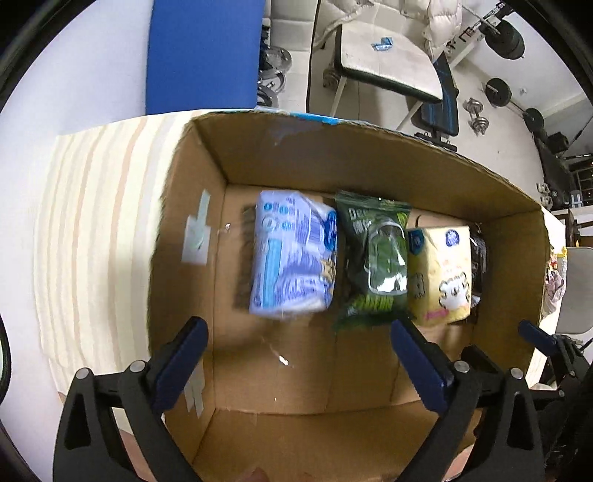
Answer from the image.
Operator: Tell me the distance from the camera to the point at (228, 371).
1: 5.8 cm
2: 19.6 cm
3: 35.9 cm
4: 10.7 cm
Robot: 2
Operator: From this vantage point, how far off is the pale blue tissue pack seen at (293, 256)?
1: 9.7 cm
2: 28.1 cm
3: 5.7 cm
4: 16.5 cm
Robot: 4
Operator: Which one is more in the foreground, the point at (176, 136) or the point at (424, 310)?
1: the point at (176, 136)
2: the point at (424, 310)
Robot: 2
